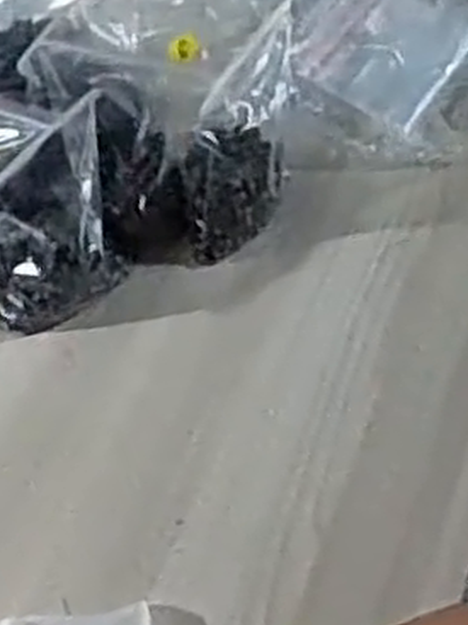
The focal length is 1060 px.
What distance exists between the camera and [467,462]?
0.785 m

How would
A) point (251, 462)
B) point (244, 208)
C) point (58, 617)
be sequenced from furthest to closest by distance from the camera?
point (244, 208), point (251, 462), point (58, 617)

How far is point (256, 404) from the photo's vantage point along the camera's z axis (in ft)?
2.758

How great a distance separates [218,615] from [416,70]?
55.9 centimetres

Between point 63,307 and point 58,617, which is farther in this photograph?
point 63,307

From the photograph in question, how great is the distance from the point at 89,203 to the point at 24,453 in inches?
7.94

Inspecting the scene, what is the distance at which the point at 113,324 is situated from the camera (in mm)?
887

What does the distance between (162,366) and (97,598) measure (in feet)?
0.648

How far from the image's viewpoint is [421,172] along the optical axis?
0.971 meters

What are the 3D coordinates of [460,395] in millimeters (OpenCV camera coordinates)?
(179, 66, 827)

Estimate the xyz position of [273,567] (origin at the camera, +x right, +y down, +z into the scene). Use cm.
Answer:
(2.8, 18.5, 76.1)

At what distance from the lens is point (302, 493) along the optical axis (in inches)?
31.14

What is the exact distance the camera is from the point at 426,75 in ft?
3.347

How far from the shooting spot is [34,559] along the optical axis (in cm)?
77.3

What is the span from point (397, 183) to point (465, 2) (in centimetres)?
22.9

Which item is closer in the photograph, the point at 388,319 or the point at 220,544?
the point at 220,544

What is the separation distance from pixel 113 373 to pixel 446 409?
269 mm

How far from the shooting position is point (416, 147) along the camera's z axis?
0.992 meters

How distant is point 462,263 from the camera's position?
0.902 metres

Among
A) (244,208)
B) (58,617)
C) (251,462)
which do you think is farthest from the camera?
(244,208)

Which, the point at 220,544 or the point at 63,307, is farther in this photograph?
the point at 63,307

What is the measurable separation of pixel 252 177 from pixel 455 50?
299 mm

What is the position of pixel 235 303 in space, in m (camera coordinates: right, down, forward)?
(0.002, -0.007, 0.896)
